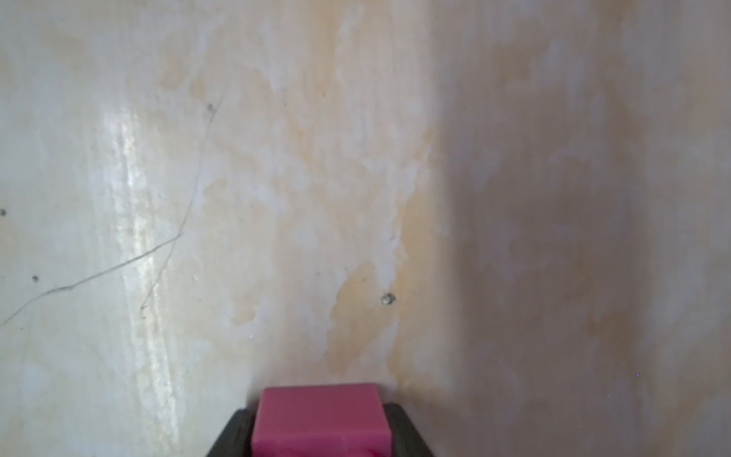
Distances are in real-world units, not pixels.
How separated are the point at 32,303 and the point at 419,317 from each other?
10.4cm

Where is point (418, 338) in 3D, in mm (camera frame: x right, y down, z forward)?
(14, 28, 99)

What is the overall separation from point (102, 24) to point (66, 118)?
0.024 meters

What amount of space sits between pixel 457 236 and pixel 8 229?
11.8 cm

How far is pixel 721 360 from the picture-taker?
0.116 metres

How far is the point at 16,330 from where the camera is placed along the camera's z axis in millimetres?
80

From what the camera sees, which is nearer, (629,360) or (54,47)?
(54,47)

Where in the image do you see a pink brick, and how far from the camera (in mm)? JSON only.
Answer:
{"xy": [320, 447], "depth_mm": 75}

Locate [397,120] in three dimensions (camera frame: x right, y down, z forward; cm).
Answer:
(0.7, -2.6, 9.2)

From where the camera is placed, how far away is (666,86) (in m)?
0.104

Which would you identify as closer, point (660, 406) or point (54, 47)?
point (54, 47)

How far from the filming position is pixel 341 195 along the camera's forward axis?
0.092 metres

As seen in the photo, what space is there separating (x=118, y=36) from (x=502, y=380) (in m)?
0.133

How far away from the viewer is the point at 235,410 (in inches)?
3.64

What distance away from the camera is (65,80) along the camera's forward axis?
77 millimetres

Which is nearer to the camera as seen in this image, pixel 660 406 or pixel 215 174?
pixel 215 174

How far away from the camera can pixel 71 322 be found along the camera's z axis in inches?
3.25

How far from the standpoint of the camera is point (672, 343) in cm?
11.2
